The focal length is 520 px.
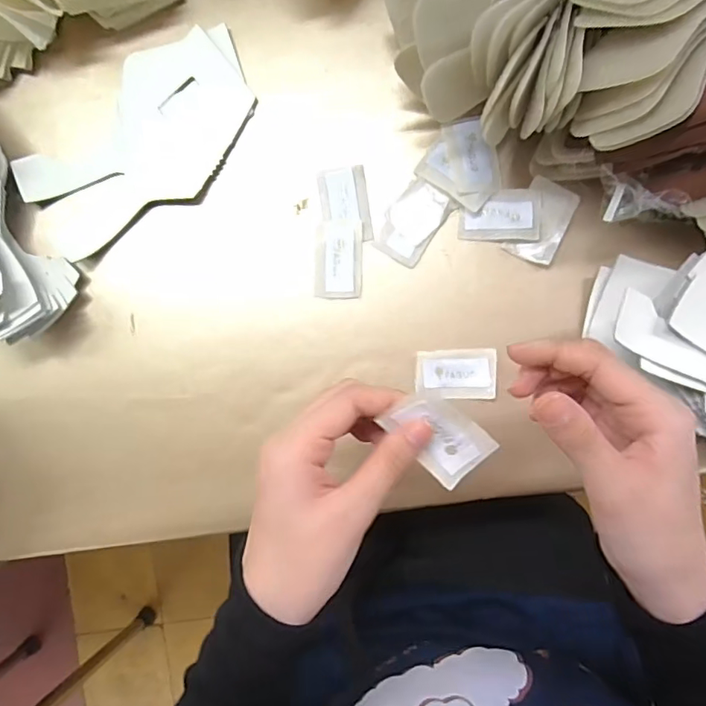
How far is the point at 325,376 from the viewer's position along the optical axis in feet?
1.218

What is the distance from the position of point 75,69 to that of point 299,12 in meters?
0.170

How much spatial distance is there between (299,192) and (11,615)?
3.667 ft

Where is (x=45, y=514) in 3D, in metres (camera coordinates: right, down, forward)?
(-0.227, 0.119, 0.383)

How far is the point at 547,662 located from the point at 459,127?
356 mm

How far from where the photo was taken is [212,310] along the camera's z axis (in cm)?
38.1

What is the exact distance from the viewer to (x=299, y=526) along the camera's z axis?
23.5 cm

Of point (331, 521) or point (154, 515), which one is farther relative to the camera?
point (154, 515)

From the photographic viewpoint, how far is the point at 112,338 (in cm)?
38.1

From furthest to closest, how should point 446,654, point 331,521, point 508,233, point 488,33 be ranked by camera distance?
point 508,233, point 446,654, point 488,33, point 331,521

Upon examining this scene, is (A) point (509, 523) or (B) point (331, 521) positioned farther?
(A) point (509, 523)

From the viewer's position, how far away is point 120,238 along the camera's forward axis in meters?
0.380

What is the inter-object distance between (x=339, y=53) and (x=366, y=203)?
11.1 centimetres

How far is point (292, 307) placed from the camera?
375 mm

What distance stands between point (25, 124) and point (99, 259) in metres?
0.116

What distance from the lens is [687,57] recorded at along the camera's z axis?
0.844ft

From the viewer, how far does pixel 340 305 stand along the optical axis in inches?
14.55

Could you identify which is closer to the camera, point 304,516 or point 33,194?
point 304,516

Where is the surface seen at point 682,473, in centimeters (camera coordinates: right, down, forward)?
(14.6, 5.3, 23.0)

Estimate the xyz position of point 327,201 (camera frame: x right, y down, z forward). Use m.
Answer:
(-0.018, -0.108, 0.371)

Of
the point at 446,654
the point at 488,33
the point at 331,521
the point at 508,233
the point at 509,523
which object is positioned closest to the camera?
the point at 331,521

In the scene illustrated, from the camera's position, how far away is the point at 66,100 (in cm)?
38.2

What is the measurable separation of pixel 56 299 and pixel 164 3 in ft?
0.743
